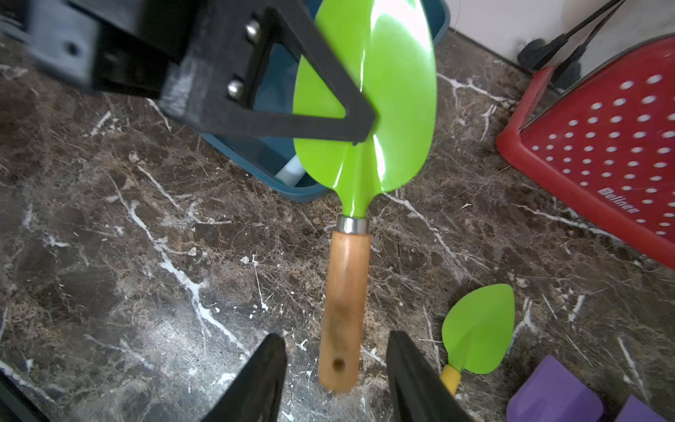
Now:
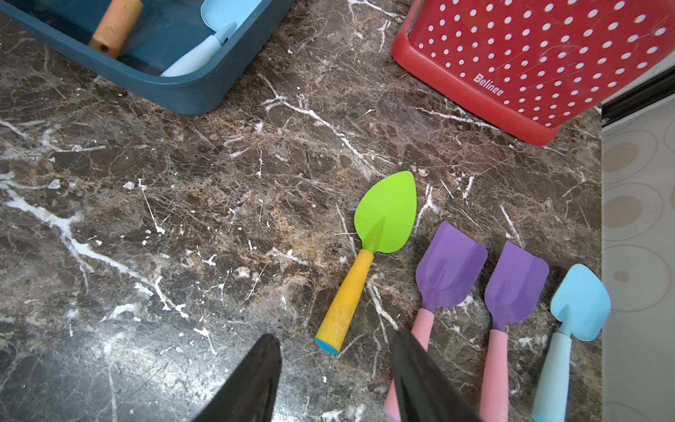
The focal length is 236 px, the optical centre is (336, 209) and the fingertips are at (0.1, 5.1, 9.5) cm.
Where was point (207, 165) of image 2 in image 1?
[309, 248]
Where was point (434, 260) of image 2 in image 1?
[529, 396]
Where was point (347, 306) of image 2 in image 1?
out of view
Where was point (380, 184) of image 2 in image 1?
[475, 293]
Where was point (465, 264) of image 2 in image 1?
[569, 411]
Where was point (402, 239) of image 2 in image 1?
[494, 362]
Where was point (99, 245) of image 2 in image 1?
[217, 312]
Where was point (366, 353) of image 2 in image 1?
out of view
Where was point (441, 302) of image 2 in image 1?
out of view
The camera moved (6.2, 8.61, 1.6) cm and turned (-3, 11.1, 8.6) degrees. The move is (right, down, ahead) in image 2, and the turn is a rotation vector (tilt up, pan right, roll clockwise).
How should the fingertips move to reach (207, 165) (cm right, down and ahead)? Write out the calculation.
Match in image 1: (309, 248)
Lens distortion: small, but non-square pixels can throw off triangulation
Estimated depth ≈ 26.9 cm
Right of the camera ≈ -14.7 cm
Down from the camera ≈ -4.7 cm
Offset = (right, down, depth) - fingertips = (-14.7, -4.7, 26.9) - (0.1, 5.1, 9.5) = (-14.8, -9.8, 17.4) cm
Between the fingers? no
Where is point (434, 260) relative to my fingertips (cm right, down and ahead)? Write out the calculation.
Match in image 1: (529, 396)
Lens distortion: small, but non-square pixels can throw off triangulation
Estimated depth ≈ 27.7 cm
Right of the camera ≈ 11.5 cm
Down from the camera ≈ 5.5 cm
Offset = (right, down, depth) - fingertips = (11.5, 5.5, 27.7) - (0.1, 5.1, 9.5) = (11.4, 0.4, 18.2) cm
Between the fingers? no
